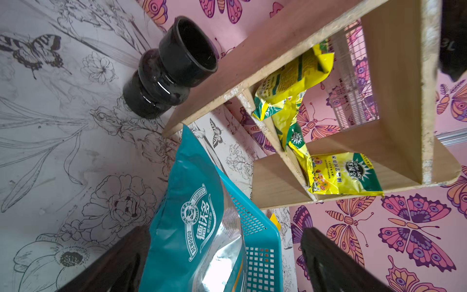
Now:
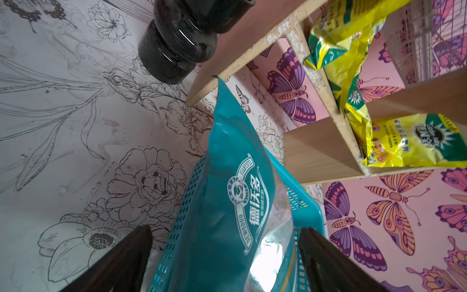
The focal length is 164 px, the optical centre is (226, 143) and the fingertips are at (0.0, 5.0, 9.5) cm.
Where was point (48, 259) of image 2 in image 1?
[21, 275]
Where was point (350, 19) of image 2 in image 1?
[275, 93]
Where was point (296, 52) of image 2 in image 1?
[245, 107]
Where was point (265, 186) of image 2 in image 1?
[214, 209]
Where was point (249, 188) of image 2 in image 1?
[199, 211]
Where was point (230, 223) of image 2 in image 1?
[179, 237]
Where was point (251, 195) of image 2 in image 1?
[200, 216]
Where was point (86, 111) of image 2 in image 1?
[71, 143]
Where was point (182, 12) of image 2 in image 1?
[161, 71]
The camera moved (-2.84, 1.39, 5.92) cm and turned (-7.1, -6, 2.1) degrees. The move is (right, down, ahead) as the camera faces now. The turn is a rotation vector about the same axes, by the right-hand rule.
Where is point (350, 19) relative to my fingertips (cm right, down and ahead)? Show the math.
Same point in image 1: (275, 93)
Lens distortion: small
Corrected for the turn = (275, 93) rotated by (7.1, 6, -2.1) degrees = (295, 65)
Parallax in x = 295 - 350 = -55 px
Pixels from centre = 295 - 226 = 69 px
Depth = (focal length * move right - pixels from centre * move ahead) / parallax = (164 * (-2.84) - 69 * 5.92) / (-55) = (-465.76 - 408.48) / (-55) = -874.24 / (-55) = 15.9 cm
Right of the camera ≈ 12.1 cm
Down from the camera ≈ -11.2 cm
From the fingertips = (right, down, depth) - fingertips = (12.1, -11.2, 15.9) - (0.0, 5.0, 9.5) = (12.1, -16.2, 6.4) cm
Is that point where the fingertips would close? no
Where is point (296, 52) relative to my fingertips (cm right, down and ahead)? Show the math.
Same point in image 1: (245, 107)
Lens distortion: small
Corrected for the turn = (245, 107) rotated by (7.1, 6, -2.1) degrees = (262, 83)
Parallax in x = 262 - 296 = -34 px
Pixels from centre = 262 - 226 = 36 px
Depth = (focal length * move right - pixels from centre * move ahead) / parallax = (164 * (-2.84) - 36 * 5.92) / (-34) = (-465.76 - 213.12) / (-34) = -678.88 / (-34) = 20.0 cm
Right of the camera ≈ 8.6 cm
Down from the camera ≈ -10.4 cm
From the fingertips = (right, down, depth) - fingertips = (8.6, -10.4, 20.0) - (0.0, 5.0, 9.5) = (8.6, -15.4, 10.5) cm
Is that point where the fingertips would close? no
